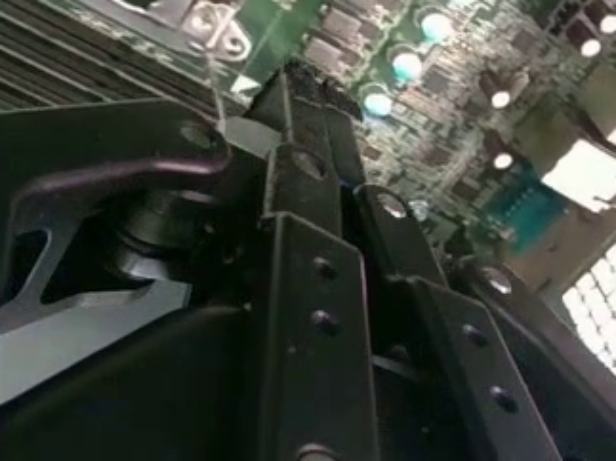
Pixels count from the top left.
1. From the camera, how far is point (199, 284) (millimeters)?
About 112 millimeters from the camera.
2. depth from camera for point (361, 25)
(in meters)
Estimated at 0.215 meters.
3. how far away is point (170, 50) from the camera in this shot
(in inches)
Looks like 8.6 inches.
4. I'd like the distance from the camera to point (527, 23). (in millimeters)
I'd estimate 219 millimeters.
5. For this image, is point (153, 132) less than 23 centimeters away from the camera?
yes
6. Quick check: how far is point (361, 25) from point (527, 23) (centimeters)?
Roughly 4.8 centimeters in a straight line.
